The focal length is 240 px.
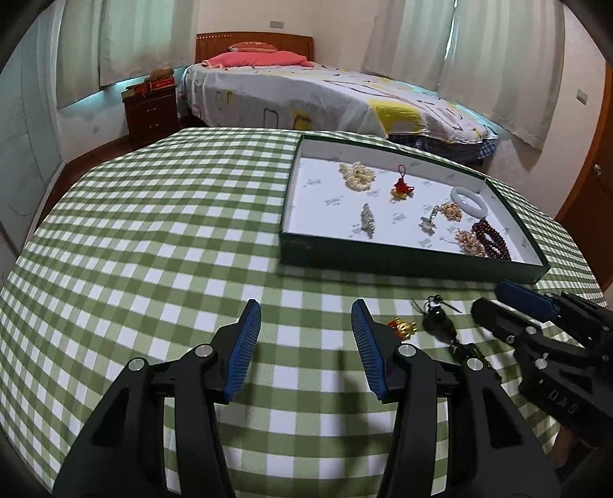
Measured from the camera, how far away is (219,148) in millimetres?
329

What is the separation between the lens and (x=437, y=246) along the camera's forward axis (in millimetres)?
221

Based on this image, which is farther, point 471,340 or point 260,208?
point 260,208

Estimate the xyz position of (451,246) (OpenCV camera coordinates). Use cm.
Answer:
(15.8, -0.1, 22.4)

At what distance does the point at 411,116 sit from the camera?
523 millimetres

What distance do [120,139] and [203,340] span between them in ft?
7.896

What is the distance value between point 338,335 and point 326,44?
289.4 centimetres

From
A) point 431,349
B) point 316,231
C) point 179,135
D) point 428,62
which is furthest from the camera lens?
point 428,62

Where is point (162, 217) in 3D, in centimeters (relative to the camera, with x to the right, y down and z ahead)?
(-14.9, -3.1, 21.0)

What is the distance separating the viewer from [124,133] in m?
1.512

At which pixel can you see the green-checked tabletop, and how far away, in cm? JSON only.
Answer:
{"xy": [146, 230], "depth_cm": 19.6}

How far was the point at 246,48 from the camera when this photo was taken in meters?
1.443

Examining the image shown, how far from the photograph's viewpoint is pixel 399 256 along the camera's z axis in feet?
0.557

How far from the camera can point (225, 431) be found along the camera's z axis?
0.097m

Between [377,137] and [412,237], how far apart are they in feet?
1.058

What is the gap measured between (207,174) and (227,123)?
3.178 ft

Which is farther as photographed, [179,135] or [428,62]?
[428,62]

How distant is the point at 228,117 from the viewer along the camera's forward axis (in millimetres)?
1004
